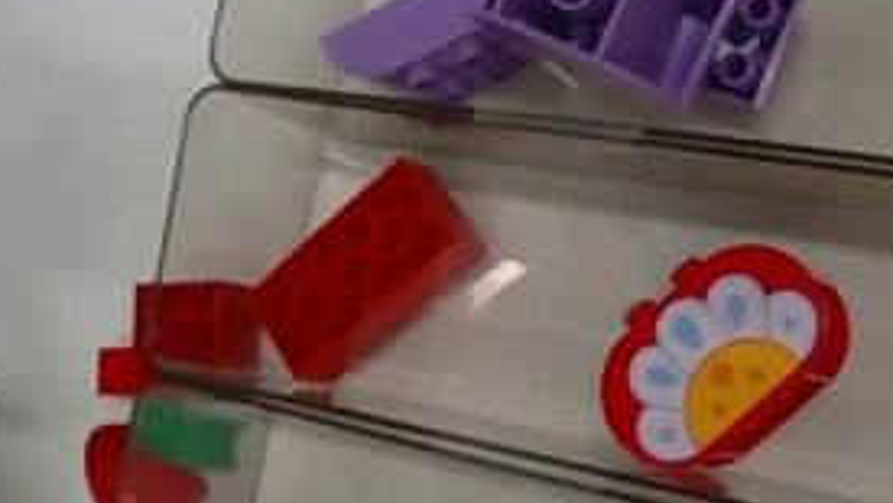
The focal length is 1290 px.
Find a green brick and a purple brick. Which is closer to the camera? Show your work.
Green brick: at (170, 429), depth: about 38.7 cm
Purple brick: at (423, 40), depth: about 35.1 cm
Comparison: 35.1 < 38.7
Closer: purple brick
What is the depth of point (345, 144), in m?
0.395
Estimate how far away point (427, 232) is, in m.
0.360
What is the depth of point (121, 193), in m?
0.423
